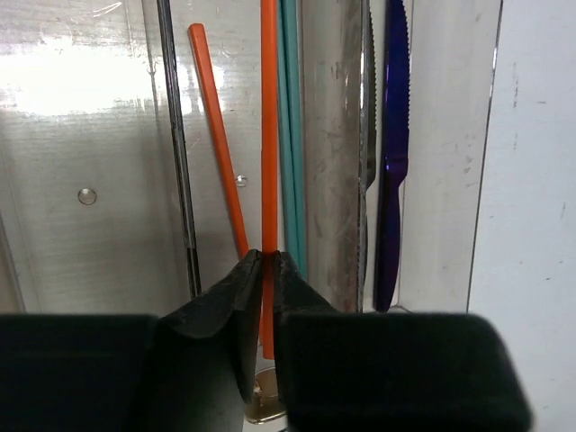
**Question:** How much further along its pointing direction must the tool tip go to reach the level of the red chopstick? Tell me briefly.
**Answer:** 1.0 in.

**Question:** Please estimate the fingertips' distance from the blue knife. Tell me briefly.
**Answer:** Looks like 5.1 in.

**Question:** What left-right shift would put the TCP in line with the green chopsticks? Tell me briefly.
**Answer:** About 0.4 in to the right.

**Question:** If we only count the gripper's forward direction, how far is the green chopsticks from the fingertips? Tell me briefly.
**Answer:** Something like 3.3 in.

